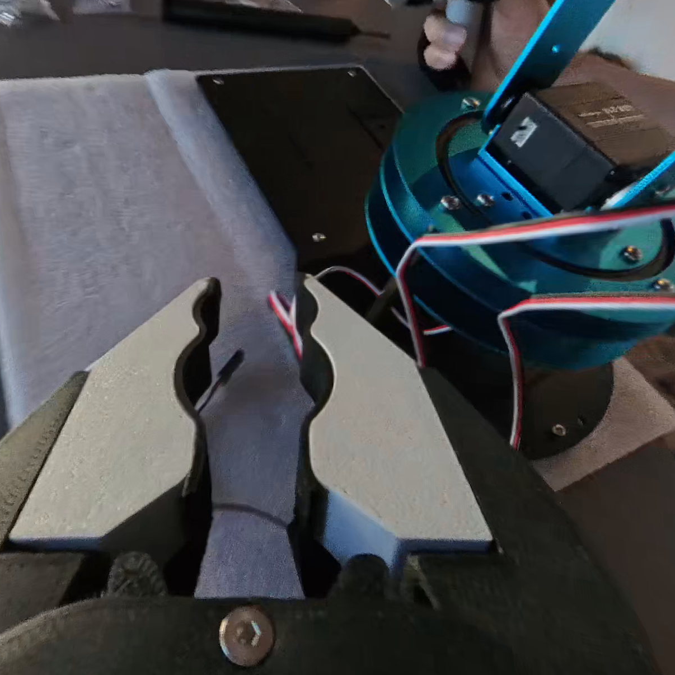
### Is pixel x=47, y=327 nearer to the point the photo was taken from than pixel x=28, y=109? Write 1 for yes and 0 for no.
1

### Is pixel x=544, y=464 nearer to the point the photo was taken from than pixel x=519, y=217? Write 1 for yes and 0 for no.
0

### Is pixel x=230, y=526 nearer to the point the photo was taken from than pixel x=258, y=277? Write 1 for yes and 0 for no.
1

### Compute the depth of pixel x=666, y=9 in camera coordinates.
259.3 cm

### How far are pixel x=544, y=464 and pixel x=230, y=526 from each other?
13.4 cm

